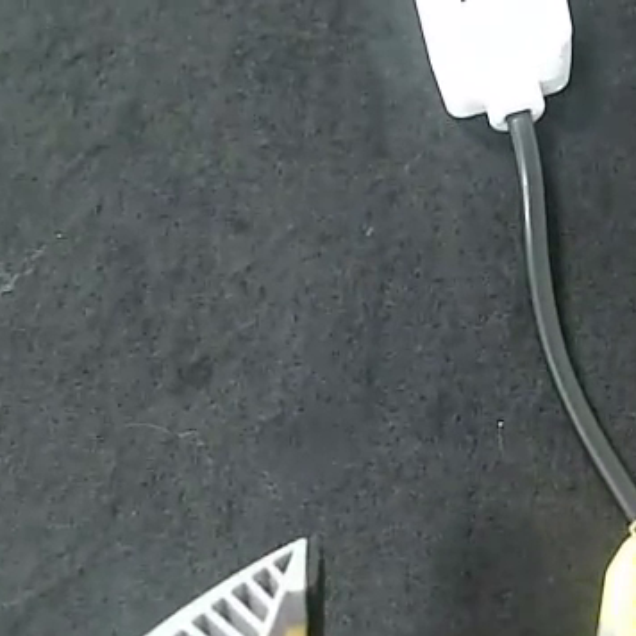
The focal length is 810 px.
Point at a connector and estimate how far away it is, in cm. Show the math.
Pixel: (501, 54)
Opposite edges: (433, 65), (570, 65)
Size in pixels = 570 - 433 = 137 px
Physical size: about 3.0 cm
Distance = focal length * physical size / size in pixels = 810 * 3.0 / 137 = 17.7 cm
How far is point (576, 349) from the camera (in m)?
0.169
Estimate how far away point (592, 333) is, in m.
0.169
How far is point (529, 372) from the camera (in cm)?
16.9
